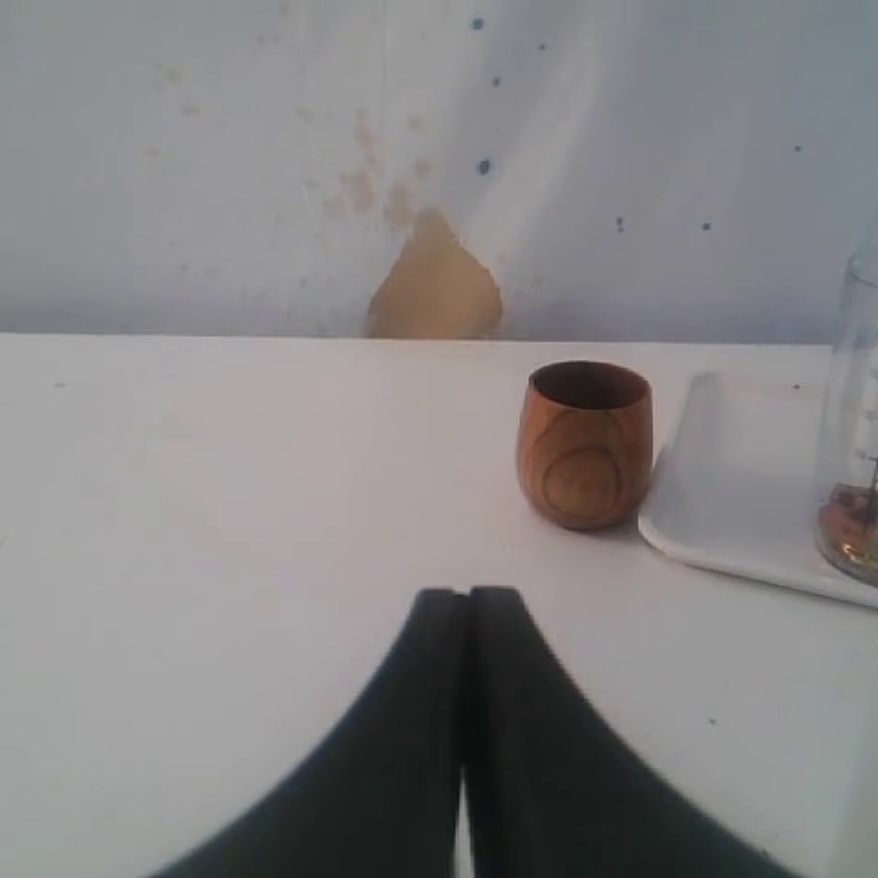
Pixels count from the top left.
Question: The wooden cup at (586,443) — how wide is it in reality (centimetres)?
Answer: 6.2 centimetres

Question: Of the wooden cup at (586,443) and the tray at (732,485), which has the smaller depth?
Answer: The wooden cup

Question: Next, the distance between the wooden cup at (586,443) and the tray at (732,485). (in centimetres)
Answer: 10.7 centimetres

